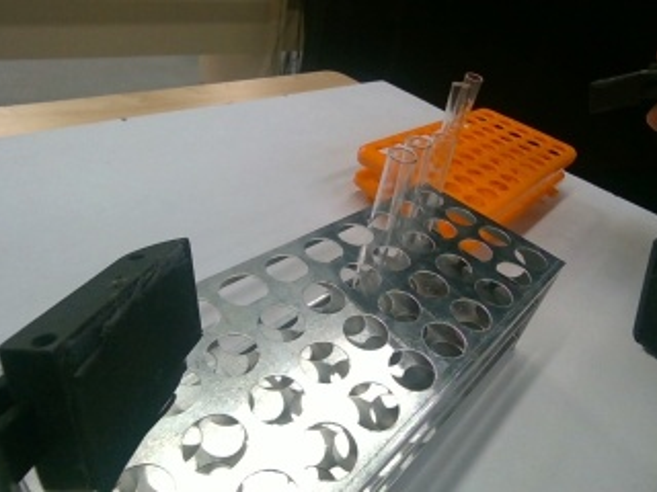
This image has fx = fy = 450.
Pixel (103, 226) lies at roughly 31.6 centimetres from the camera.
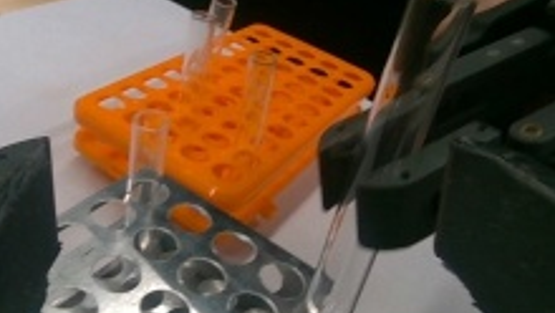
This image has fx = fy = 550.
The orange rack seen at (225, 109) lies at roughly 36.9 centimetres from the camera.
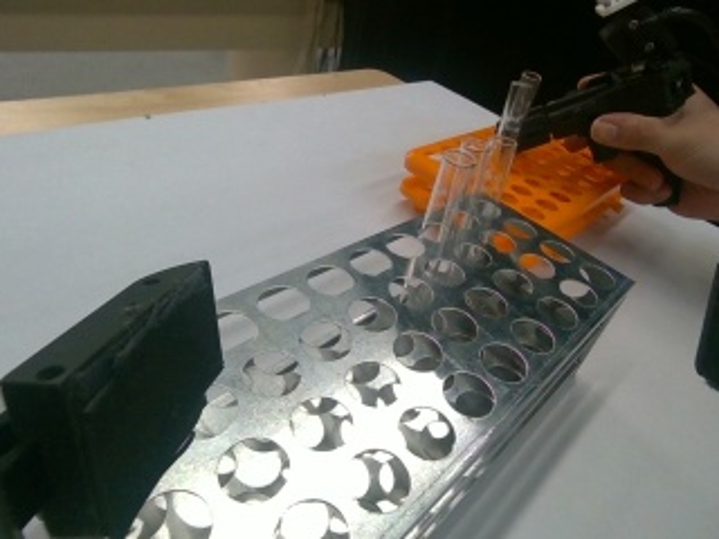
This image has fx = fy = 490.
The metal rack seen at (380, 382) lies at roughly 16.4 centimetres from the camera.
